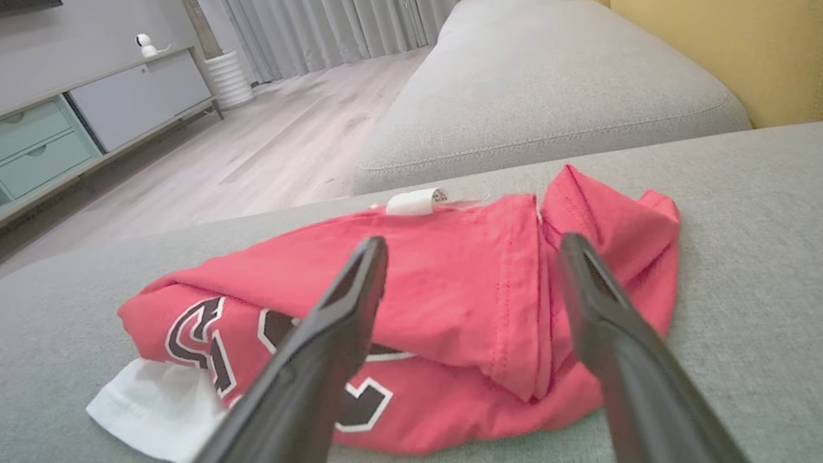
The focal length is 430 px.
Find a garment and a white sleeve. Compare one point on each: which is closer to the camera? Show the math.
Garment: at (471, 375), depth ≈ 18.0 cm
White sleeve: at (156, 406), depth ≈ 22.1 cm
Compare the depths: 18.0 < 22.1
Answer: garment
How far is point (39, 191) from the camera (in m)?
1.702
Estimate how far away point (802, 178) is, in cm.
28.5
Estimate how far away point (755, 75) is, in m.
0.539
